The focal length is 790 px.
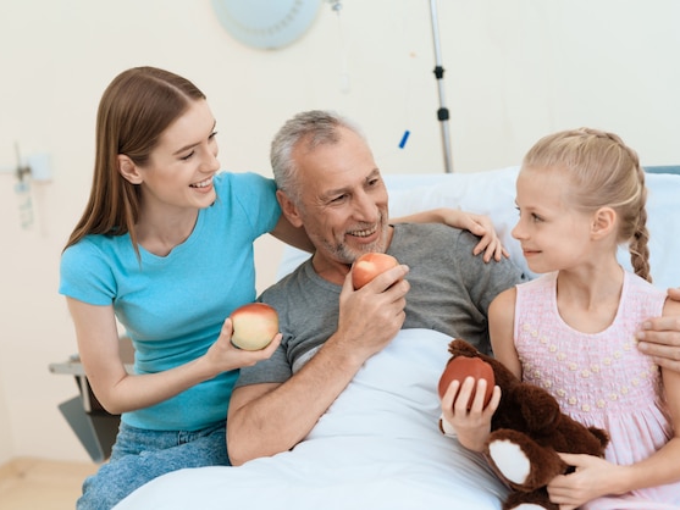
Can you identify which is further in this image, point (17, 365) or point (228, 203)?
point (17, 365)

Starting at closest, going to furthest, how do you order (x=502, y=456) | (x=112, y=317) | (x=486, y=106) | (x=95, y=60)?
(x=502, y=456), (x=112, y=317), (x=486, y=106), (x=95, y=60)

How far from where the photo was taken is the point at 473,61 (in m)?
2.25

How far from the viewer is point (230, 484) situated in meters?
1.18

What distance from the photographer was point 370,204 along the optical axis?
1.50 metres

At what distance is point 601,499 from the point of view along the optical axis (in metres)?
1.11

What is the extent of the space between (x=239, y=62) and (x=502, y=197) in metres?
1.23

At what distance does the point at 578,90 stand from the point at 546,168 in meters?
1.10

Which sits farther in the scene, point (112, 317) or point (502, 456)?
point (112, 317)

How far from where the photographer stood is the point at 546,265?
3.81 feet

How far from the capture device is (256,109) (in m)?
2.58

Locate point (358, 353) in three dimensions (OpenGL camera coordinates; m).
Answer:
(0.03, -0.17, -1.38)

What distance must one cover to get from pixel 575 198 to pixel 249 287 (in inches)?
28.9

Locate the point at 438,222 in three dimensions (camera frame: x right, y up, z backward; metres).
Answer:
(0.20, 0.07, -1.62)

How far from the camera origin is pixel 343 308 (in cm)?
139

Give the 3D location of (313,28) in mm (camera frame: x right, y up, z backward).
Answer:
(-84, 704, -2453)

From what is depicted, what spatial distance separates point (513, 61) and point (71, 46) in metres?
1.58

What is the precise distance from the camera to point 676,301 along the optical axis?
1149 mm

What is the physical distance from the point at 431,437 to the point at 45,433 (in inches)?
92.9

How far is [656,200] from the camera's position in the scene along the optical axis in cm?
156

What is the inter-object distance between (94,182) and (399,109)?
3.76 ft

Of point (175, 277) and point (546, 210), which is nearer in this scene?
point (546, 210)

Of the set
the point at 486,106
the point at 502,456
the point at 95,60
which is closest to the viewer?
the point at 502,456
